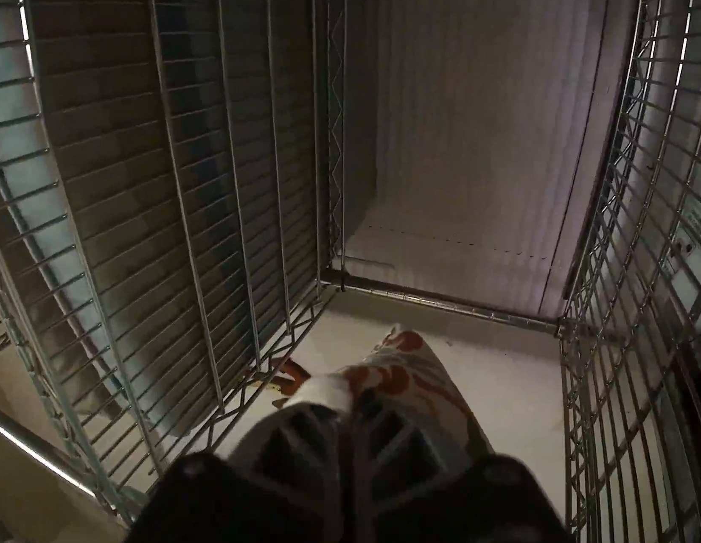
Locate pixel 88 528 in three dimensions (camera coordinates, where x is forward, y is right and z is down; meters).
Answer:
(2.360, -1.698, 1.670)

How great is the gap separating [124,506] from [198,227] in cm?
23.8

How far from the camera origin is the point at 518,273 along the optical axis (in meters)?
0.745

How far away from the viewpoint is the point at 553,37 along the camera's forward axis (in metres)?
0.542

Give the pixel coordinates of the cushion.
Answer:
(401, 378)

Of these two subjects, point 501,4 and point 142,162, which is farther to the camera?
point 501,4

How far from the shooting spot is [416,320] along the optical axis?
76.3cm

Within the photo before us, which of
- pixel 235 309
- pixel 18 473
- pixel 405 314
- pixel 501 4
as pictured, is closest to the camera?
pixel 235 309

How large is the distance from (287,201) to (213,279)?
152 mm

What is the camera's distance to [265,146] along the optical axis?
1.388 ft

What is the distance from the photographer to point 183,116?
0.307 meters

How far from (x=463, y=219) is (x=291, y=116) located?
0.387 meters

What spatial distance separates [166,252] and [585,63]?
1.962 feet

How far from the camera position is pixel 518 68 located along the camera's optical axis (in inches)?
22.81

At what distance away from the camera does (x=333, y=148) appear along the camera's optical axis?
22.48 inches

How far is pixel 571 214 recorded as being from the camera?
25.99 inches

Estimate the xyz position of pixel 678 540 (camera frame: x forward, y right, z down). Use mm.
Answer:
(186, 180, 147)
